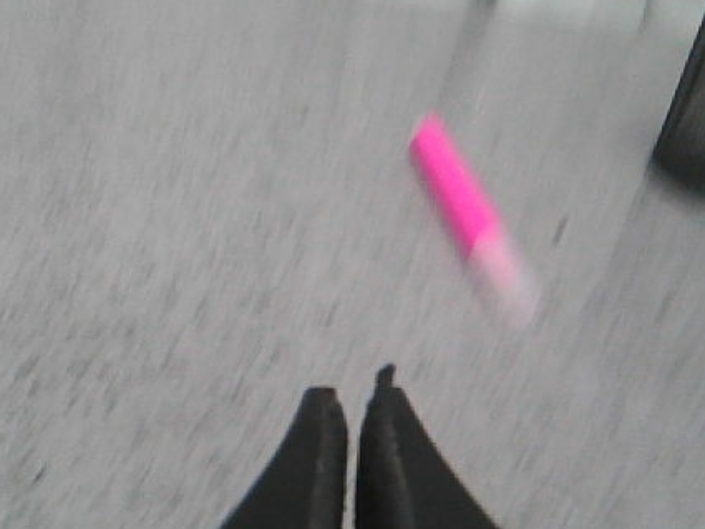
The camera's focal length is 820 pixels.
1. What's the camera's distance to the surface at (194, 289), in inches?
I'd estimate 10.2 inches.
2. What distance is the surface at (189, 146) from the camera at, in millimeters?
It's 346 millimeters away.
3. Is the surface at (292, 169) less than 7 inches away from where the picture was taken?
No
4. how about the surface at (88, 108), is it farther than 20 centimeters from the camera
Yes
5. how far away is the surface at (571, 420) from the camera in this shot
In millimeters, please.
The camera is 240 millimeters from the surface at (571, 420).
